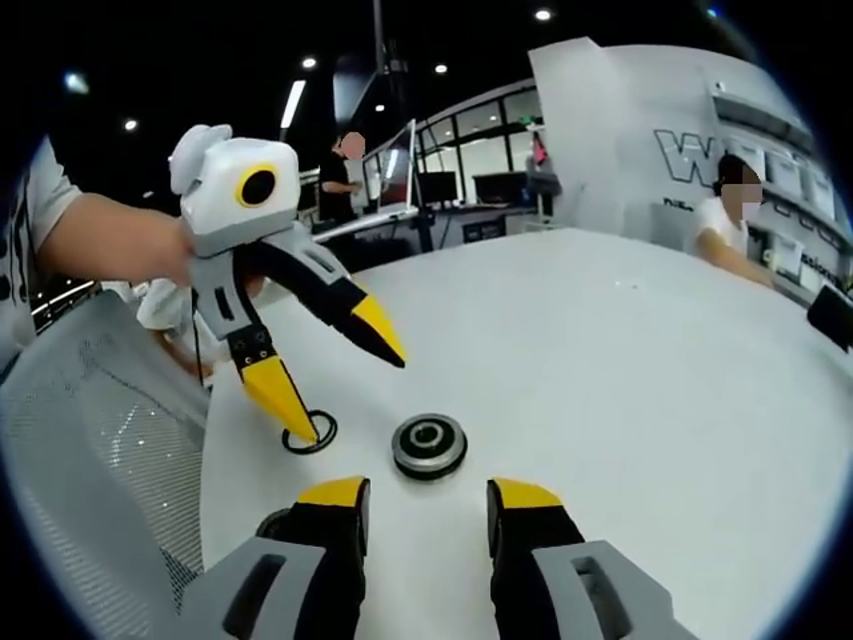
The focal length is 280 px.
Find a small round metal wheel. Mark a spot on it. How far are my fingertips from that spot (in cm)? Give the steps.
Where the fingertips would meet: at (437, 467), depth ≈ 12.5 cm
Small round metal wheel: at (431, 443), depth ≈ 14.5 cm
Ahead = object depth - fingertip depth = 14.5 - 12.5 = 2.0 cm
Right of the fingertips ≈ -0.3 cm
Down from the fingertips ≈ -0.6 cm
Distance = √(ahead² + right² + down²) = √(2.0² + (-0.3)² + (-0.6)²) = 2.1 cm
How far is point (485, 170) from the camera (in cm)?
298.2
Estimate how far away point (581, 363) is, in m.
0.211
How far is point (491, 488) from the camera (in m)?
0.095
